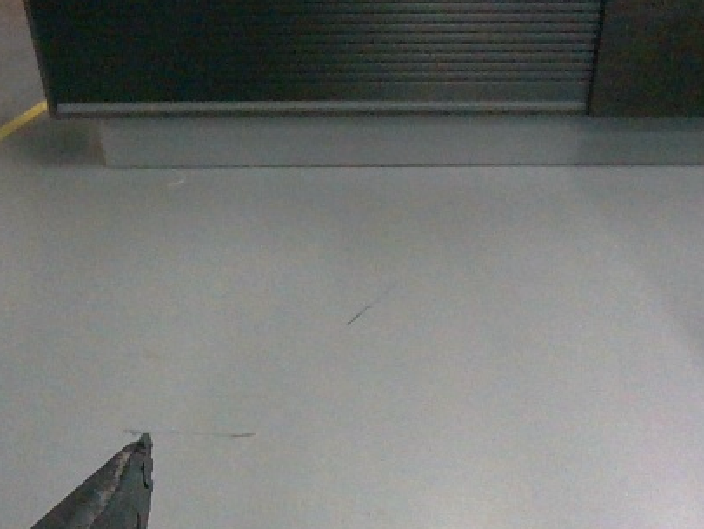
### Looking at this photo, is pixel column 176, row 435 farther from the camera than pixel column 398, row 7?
no

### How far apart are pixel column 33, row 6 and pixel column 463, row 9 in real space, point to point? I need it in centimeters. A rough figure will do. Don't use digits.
one hundred centimetres

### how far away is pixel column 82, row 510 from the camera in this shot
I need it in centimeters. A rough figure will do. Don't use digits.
eight centimetres

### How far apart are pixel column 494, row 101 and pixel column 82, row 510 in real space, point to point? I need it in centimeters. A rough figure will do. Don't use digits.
one hundred seventy-two centimetres

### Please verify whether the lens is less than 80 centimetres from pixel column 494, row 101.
no

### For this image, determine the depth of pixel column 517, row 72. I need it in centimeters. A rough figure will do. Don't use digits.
one hundred sixty-seven centimetres

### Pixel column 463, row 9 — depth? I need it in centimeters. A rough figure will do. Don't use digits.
one hundred sixty-one centimetres

